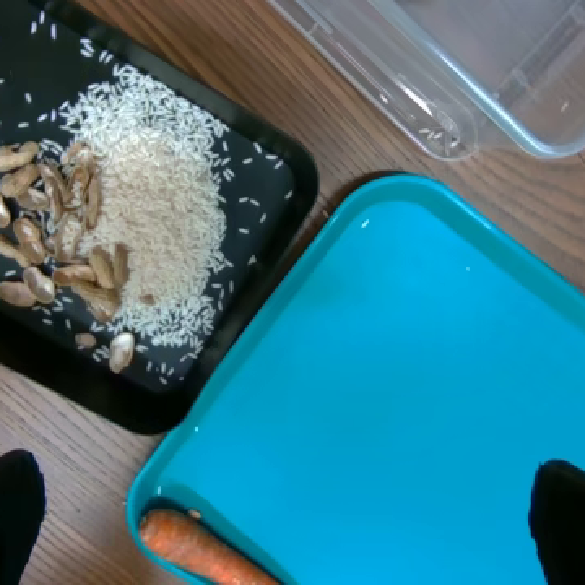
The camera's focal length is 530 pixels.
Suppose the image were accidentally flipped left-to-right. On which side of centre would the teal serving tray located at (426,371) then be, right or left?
Left.
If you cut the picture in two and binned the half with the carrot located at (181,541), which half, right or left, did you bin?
Left.
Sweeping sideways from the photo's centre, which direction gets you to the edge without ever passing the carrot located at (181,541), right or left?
Right.
